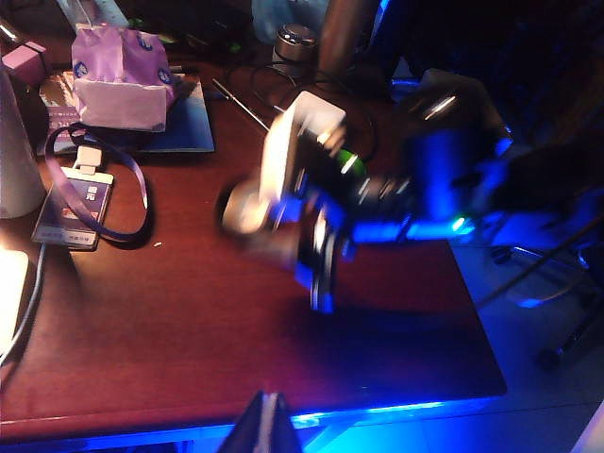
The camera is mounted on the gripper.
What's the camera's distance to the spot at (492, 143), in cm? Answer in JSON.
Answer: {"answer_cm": 27.6}
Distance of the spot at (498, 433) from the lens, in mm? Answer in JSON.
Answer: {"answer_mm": 1277}
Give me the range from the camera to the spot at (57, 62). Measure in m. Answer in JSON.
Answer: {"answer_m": 0.614}
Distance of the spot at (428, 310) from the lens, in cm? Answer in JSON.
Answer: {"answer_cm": 51.7}
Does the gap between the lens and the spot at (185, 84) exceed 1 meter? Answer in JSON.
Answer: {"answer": false}
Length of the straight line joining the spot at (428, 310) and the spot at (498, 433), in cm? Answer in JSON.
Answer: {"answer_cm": 100.7}
